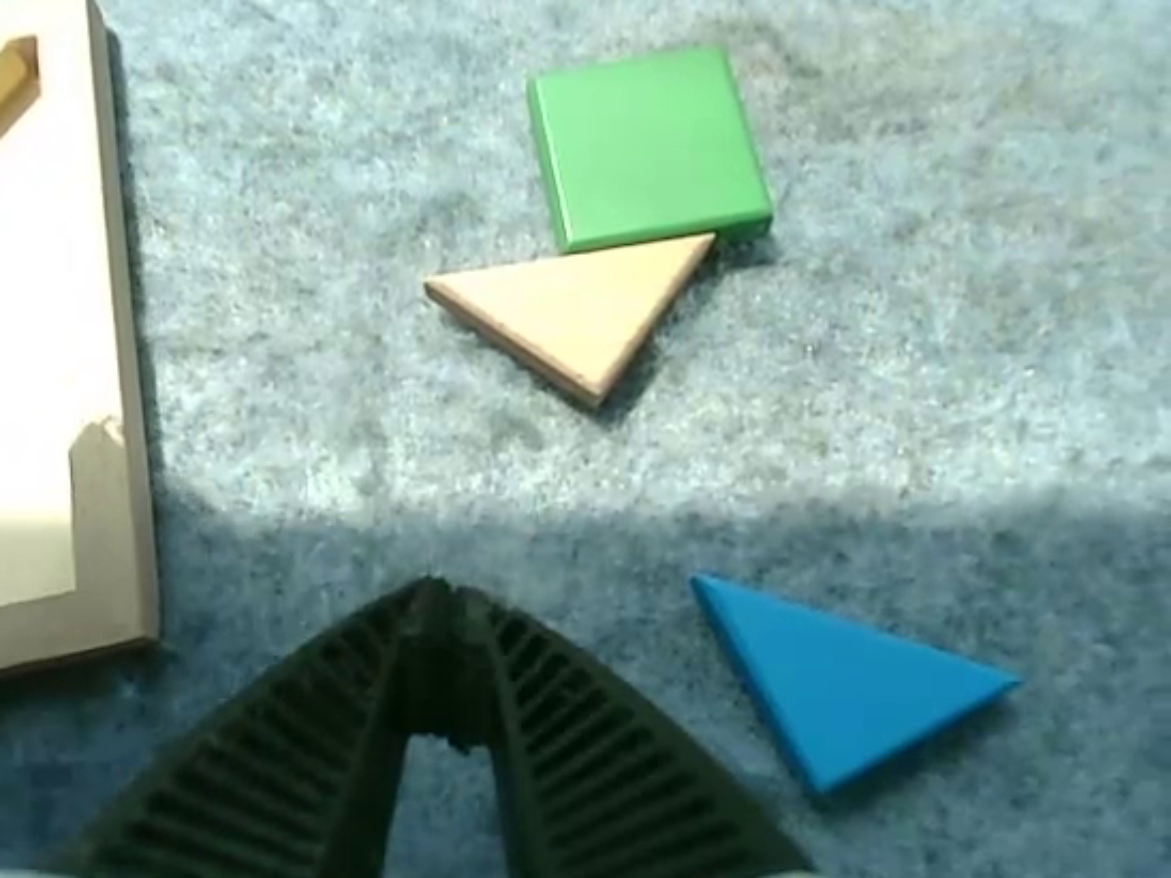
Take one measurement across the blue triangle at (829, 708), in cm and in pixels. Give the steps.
Actual size ≈ 2.3 cm
Endpoints: (806, 781), (857, 625)
Size in the image = √((857 - 806)² + (781 - 625)²) = 164 px
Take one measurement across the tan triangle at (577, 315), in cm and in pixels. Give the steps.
Actual size ≈ 2.5 cm
Endpoints: (568, 254), (590, 404)
Size in the image = √((590 - 568)² + (404 - 254)²) = 152 px
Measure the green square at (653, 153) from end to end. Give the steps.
Actual size ≈ 3.6 cm
Endpoints: (543, 173), (751, 136)
Size in the image = √((751 - 543)² + (173 - 136)²) = 211 px
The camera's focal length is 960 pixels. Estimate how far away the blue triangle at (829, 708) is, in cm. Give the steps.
Distance from the camera = focal length · actual size / size in the image = 960 · 2.3 / 164 = 13.5 cm
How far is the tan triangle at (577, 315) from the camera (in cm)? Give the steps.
Distance from the camera = focal length · actual size / size in the image = 960 · 2.5 / 152 = 15.8 cm
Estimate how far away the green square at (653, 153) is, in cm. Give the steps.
Distance from the camera = focal length · actual size / size in the image = 960 · 3.6 / 211 = 16.4 cm
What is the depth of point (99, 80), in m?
0.175
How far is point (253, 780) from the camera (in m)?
0.089
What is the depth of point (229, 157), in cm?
17.6
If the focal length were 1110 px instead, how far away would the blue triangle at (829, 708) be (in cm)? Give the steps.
Distance from the camera = focal length · actual size / size in the image = 1110 · 2.3 / 164 = 15.6 cm
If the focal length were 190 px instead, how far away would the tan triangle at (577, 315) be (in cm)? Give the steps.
Distance from the camera = focal length · actual size / size in the image = 190 · 2.5 / 152 = 3.1 cm
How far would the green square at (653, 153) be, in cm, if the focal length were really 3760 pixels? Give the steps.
Distance from the camera = focal length · actual size / size in the image = 3760 · 3.6 / 211 = 64.2 cm
